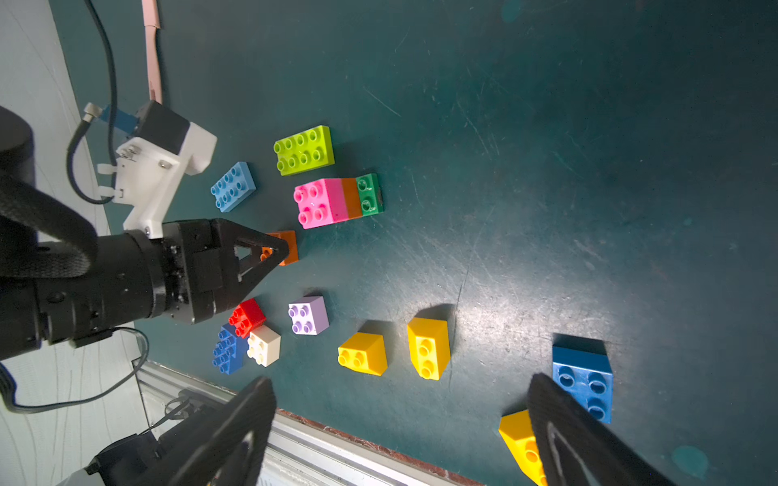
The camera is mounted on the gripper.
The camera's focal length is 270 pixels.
**Question:** Keeping the lilac brick at pixel (306, 311) where it is, which way must the yellow brick at pixel (428, 331) be moved to reach it, right or left?
**Answer:** left

**Question:** In the camera's frame, what displacement brings the lilac brick at pixel (306, 311) to where the pink brick at pixel (320, 198) is? Give left/right, up/down and forward/back. Give it in centimeters. Positive means left and up and forward.
**Answer:** (-3.2, 9.6, -6.8)

**Question:** Toward the pink brick at pixel (320, 198) in the image: is the yellow brick at pixel (428, 331) moved up or down?
**Answer:** up

